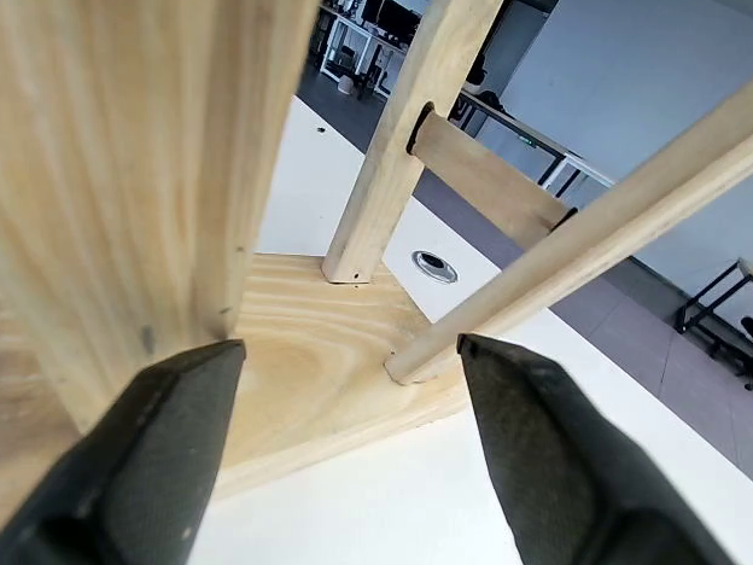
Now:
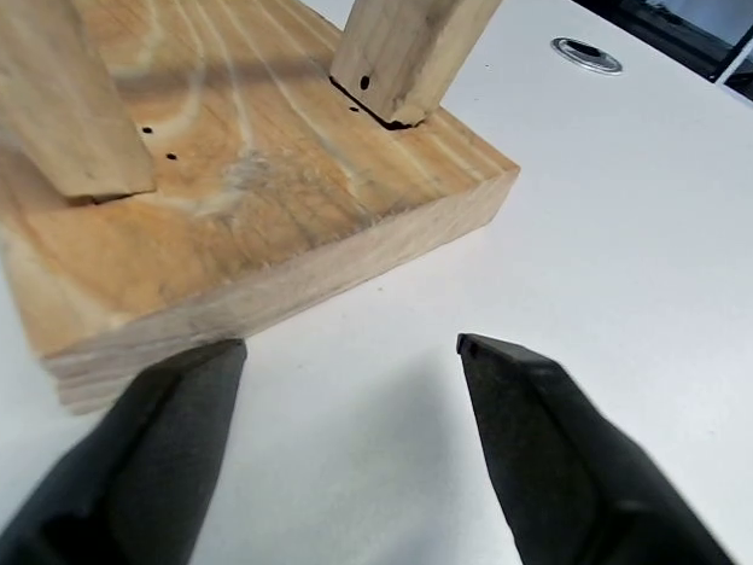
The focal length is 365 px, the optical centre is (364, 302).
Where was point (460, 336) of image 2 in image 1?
on the gripper
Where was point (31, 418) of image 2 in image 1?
out of view
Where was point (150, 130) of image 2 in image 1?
hidden
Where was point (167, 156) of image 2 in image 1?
hidden
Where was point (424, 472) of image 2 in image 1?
out of view
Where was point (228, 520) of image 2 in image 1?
out of view
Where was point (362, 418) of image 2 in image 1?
out of view
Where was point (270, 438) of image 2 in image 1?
out of view
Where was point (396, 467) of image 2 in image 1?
out of view
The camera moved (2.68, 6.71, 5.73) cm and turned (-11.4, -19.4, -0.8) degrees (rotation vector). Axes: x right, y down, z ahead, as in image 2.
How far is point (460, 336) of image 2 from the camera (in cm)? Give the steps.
Same point in image 1: it moves with the camera, so can't triangulate
Estimated depth ≈ 9.7 cm
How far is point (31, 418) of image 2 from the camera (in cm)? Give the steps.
Same point in image 1: out of view, so can't triangulate
Estimated depth ≈ 9.1 cm
